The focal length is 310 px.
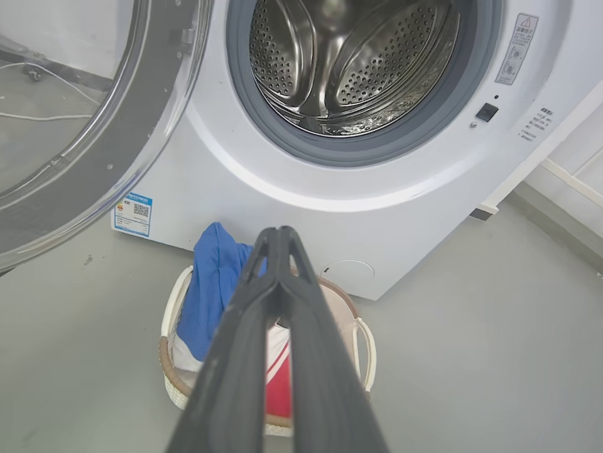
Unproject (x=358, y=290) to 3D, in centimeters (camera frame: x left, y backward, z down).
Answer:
(-12.9, -72.6, 14.6)

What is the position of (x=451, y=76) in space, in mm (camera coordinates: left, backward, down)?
(-207, -430, -207)

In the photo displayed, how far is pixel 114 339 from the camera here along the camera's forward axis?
503mm

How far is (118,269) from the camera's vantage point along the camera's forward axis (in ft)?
1.928

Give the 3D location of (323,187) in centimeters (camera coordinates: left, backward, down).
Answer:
(-3.6, -53.8, -6.7)

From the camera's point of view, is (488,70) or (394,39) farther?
(394,39)

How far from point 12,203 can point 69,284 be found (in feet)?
1.203

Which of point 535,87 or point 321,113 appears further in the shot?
point 321,113

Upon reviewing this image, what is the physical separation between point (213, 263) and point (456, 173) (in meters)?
0.410

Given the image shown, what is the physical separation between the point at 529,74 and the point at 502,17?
88 mm

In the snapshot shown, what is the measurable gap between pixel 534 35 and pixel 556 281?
3.919 ft

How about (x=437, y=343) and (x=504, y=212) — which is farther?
(x=504, y=212)

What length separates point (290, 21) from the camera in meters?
0.690

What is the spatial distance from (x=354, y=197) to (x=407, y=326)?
410 mm

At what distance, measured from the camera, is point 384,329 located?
74.7 cm

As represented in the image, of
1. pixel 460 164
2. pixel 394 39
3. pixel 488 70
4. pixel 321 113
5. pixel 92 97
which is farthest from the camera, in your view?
pixel 321 113

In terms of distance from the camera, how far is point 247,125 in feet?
1.527

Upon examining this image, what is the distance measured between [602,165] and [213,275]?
194.9cm

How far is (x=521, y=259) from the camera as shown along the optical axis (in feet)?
4.105

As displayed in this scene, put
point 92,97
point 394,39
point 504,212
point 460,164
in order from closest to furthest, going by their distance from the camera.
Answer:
1. point 92,97
2. point 460,164
3. point 394,39
4. point 504,212

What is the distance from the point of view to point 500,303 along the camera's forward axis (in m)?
0.998

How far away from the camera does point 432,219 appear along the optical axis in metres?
0.567

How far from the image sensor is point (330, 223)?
575 mm
